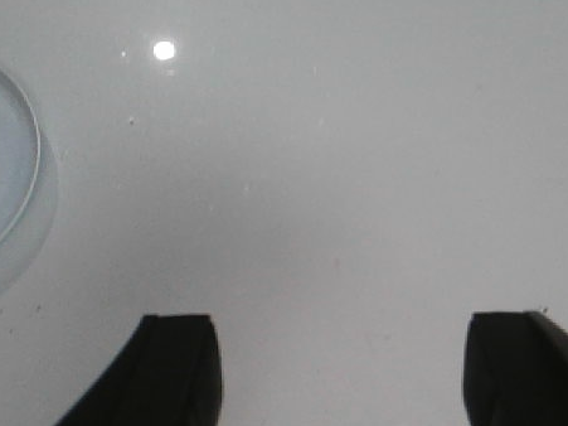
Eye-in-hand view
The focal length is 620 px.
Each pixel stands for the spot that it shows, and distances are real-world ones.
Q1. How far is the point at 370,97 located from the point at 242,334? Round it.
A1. approximately 20 centimetres

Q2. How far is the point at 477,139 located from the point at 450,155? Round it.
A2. approximately 3 centimetres

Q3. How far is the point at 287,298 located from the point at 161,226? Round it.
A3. approximately 10 centimetres

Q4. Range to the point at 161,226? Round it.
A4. approximately 44 centimetres

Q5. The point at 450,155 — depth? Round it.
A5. approximately 47 centimetres

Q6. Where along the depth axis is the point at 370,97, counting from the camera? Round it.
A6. approximately 48 centimetres

